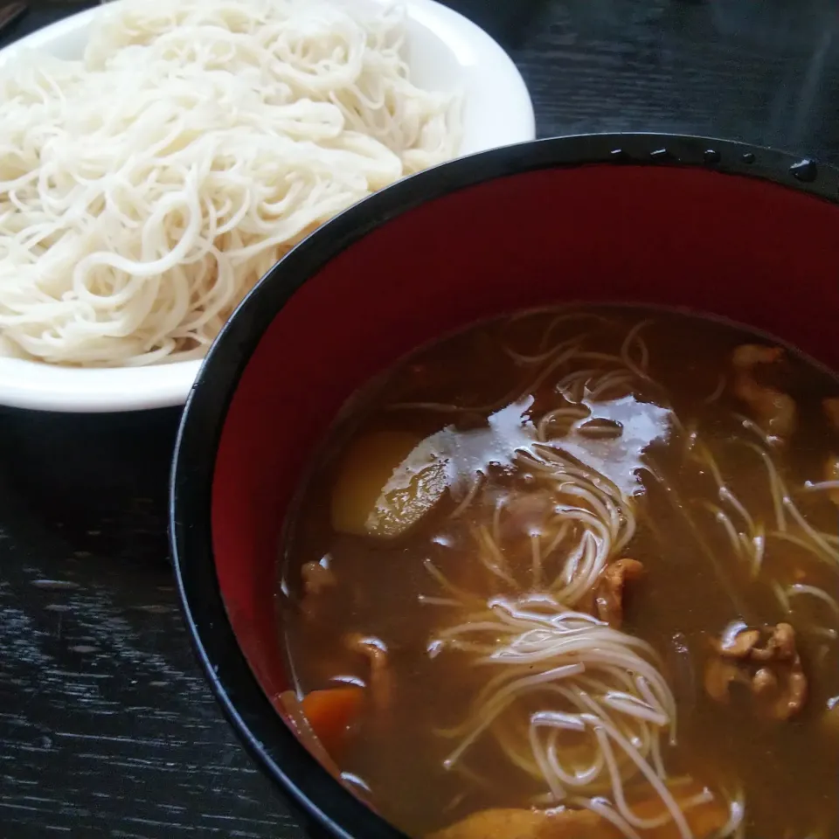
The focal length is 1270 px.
width of the potato piece at (387, 484)? Report lengths in millimetres.
=> 20 mm
To grasp the meat piece at (759, 670), what opening width is needed? Report lengths in millimetres.
=> 18 mm
What's the distance to the potato piece at (387, 484) from the camera position? Report lengths in millimetres.
=> 254 mm
